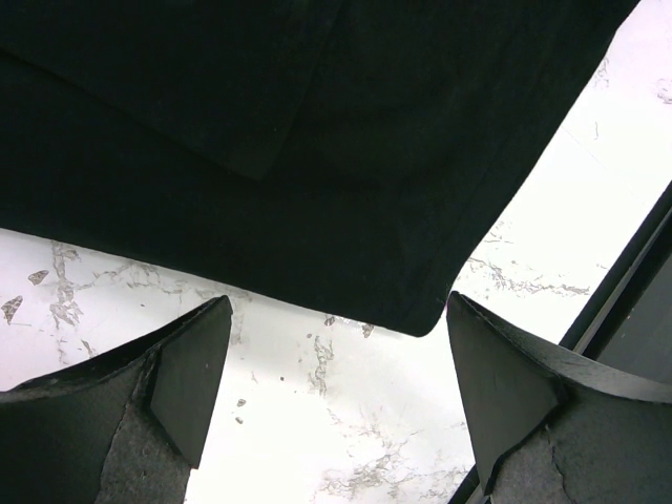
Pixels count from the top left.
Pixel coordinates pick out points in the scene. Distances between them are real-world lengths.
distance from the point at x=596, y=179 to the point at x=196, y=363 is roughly 27.0 cm
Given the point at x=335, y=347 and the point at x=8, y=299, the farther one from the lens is the point at x=335, y=347.
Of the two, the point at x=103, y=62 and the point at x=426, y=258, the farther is the point at x=426, y=258.
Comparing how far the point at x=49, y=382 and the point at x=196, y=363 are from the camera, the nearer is the point at x=49, y=382.
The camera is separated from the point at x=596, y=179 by 26.7 cm.
